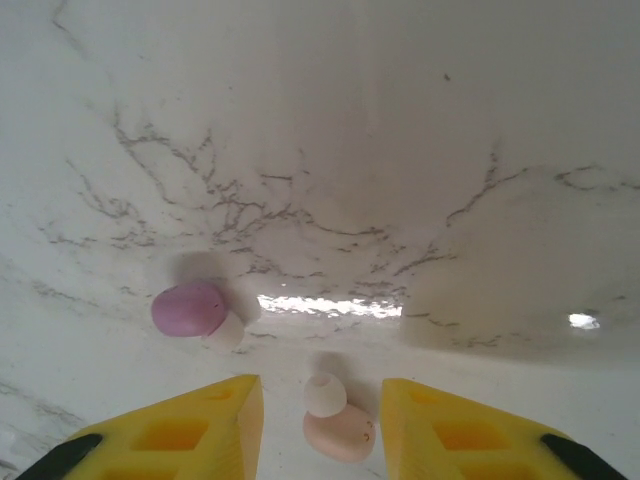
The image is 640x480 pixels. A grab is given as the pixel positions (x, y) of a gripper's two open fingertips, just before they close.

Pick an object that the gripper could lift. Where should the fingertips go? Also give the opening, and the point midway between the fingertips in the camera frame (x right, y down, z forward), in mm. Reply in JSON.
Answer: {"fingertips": [[195, 348], [221, 256]], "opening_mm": 40, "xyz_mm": [-34, 20, 116]}

